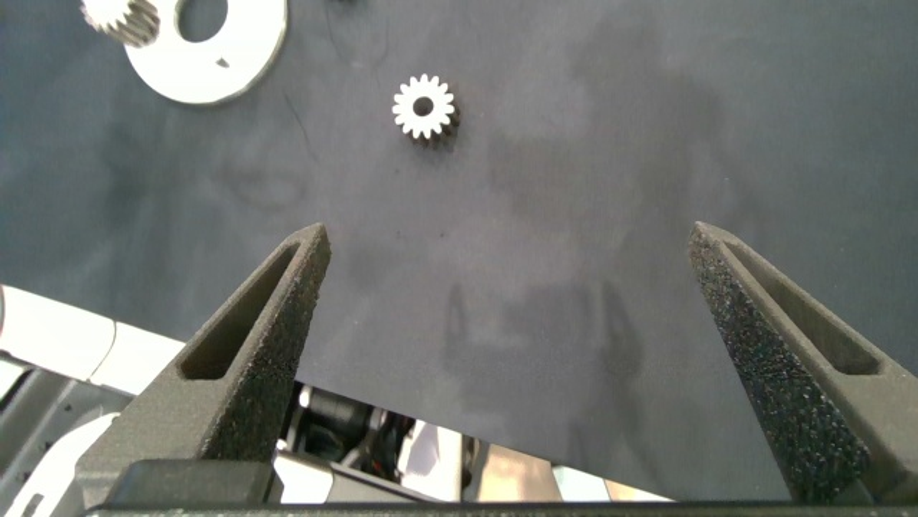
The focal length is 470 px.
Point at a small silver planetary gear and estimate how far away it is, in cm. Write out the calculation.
Location: (425, 109)
Edges: (393, 109), (458, 109)
Apparent span = 458 − 393 = 65 px
True span ≈ 4.3 cm
Distance = focal length × true span / apparent span = 470 × 4.3 / 65 = 31.1 cm
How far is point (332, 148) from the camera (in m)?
0.343
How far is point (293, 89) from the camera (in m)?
0.350
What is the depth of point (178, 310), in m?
0.359
